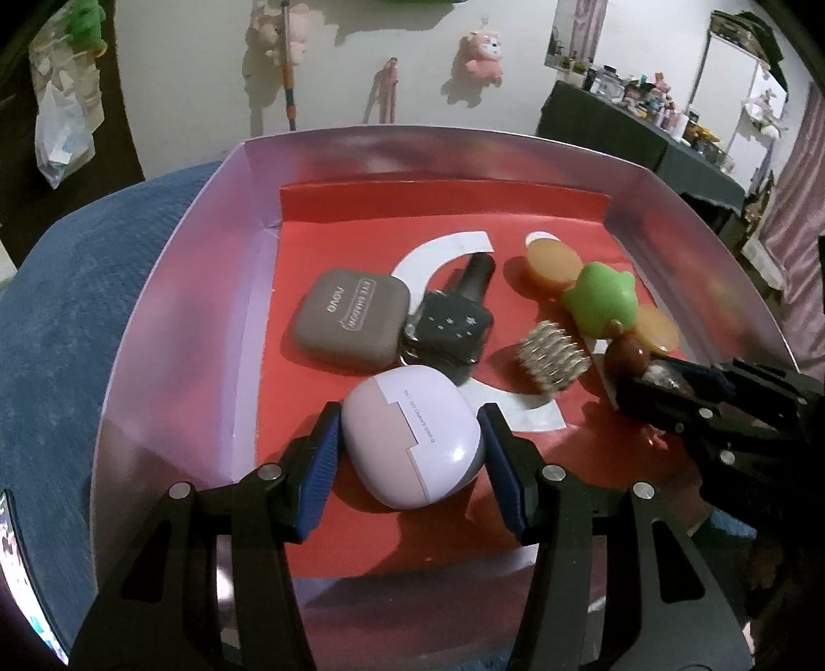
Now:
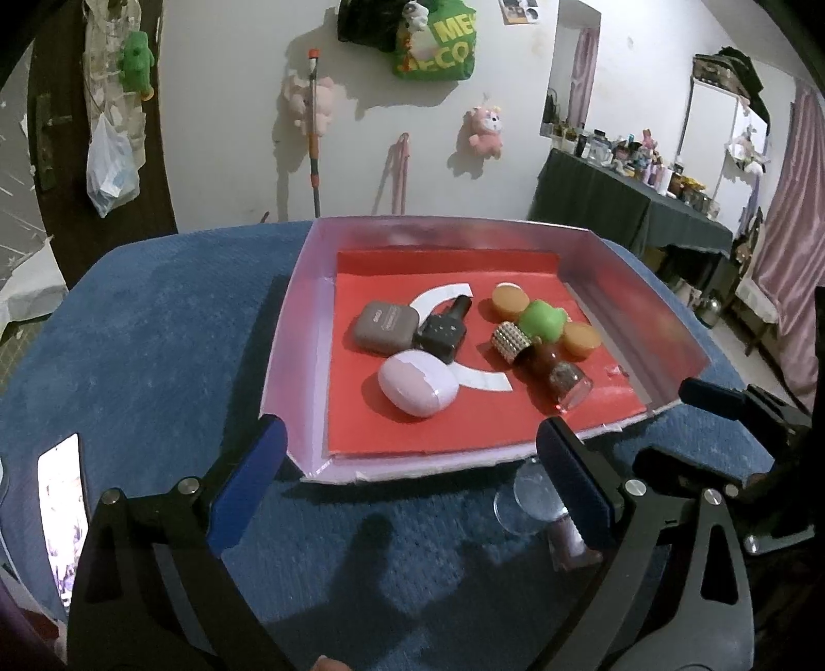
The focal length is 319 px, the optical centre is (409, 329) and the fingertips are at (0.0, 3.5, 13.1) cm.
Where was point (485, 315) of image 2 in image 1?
[517, 285]
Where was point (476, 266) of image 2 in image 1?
[493, 206]
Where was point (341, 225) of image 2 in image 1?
[285, 146]
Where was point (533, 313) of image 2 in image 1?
[595, 282]
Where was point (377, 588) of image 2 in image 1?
out of view
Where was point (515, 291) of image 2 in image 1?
[558, 247]
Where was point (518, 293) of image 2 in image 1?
[564, 251]
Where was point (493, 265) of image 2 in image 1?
[518, 204]
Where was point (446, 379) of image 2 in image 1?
[458, 422]
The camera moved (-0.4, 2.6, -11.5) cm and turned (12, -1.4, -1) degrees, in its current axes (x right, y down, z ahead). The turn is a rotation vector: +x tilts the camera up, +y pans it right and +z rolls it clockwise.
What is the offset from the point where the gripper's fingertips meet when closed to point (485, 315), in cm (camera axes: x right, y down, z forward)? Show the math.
In image 1: (517, 285)
Lens distortion: small
With the camera's turn undone = (517, 285) rotated by (-12, 1.4, 1) degrees = (525, 354)
Disparity in x = 525 - 485 = 40 px
Pixels from centre = 525 - 409 = 116 px
Depth = (focal length * move right - pixels from centre * move ahead) / disparity = (319 * (-0.4) - 116 * (-11.5)) / 40 = (-127.6 - (-1334)) / 40 = 1206.4 / 40 = 30.2 cm
Right of the camera ≈ 7.3 cm
Down from the camera ≈ -1.3 cm
Offset = (right, down, depth) - fingertips = (7.3, -1.3, 30.2) - (0.0, 3.5, 13.1) = (7.3, -4.8, 17.1) cm
Is that point where the fingertips would close? no
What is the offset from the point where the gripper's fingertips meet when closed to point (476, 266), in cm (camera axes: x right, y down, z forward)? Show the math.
In image 1: (493, 206)
Lens distortion: too large to triangulate
Estimated depth ≈ 33.9 cm
Right of the camera ≈ 7.3 cm
Down from the camera ≈ -6.9 cm
Offset = (right, down, depth) - fingertips = (7.3, -6.9, 33.9) - (0.0, 3.5, 13.1) = (7.3, -10.4, 20.8) cm
Is that point where the fingertips would close? no
